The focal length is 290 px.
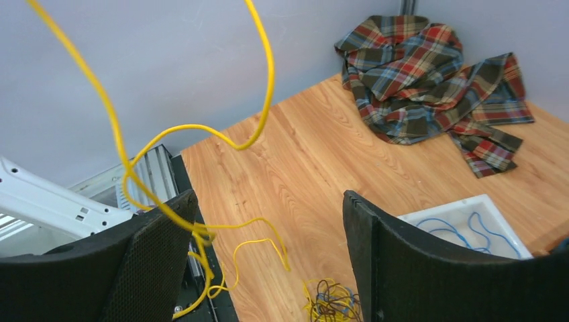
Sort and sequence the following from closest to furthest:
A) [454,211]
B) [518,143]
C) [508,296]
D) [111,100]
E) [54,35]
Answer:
1. [508,296]
2. [454,211]
3. [54,35]
4. [518,143]
5. [111,100]

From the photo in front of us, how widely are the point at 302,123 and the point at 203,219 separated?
306 mm

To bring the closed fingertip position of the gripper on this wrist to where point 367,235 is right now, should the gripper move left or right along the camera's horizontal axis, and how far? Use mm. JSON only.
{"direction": "right", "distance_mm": 38}

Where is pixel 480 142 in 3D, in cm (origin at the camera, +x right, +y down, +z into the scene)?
(37.7, -3.2, 54.1)

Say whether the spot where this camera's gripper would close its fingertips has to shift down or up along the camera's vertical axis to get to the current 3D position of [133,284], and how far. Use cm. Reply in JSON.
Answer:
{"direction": "down", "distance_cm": 1.7}

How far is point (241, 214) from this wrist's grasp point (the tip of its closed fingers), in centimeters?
43.3

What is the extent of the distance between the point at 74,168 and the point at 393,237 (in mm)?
788

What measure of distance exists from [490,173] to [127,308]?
1.985 feet

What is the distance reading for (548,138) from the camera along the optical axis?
0.536 m

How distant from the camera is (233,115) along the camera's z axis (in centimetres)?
76.1

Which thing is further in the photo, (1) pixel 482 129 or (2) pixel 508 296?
(1) pixel 482 129

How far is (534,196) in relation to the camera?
1.576ft

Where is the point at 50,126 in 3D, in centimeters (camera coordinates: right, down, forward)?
(-47.2, -6.7, 58.3)

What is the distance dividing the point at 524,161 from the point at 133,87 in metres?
0.771

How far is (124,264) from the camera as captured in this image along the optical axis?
0.259 ft

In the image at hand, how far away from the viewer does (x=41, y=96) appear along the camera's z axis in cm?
53.9

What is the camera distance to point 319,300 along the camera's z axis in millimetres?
418

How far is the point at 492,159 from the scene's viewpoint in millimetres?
519

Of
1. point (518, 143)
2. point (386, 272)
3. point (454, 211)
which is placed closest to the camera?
point (386, 272)

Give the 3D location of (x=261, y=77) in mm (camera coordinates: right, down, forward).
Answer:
(-51, -203, 718)

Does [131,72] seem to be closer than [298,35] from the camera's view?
Yes

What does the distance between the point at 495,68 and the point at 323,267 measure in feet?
1.780

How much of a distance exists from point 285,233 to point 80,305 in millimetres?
478

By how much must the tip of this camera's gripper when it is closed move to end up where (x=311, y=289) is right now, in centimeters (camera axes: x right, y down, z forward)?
(5.4, 19.0, 31.4)

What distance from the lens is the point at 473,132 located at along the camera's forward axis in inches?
21.92

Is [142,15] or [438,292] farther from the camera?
[142,15]

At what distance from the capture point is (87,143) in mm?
644
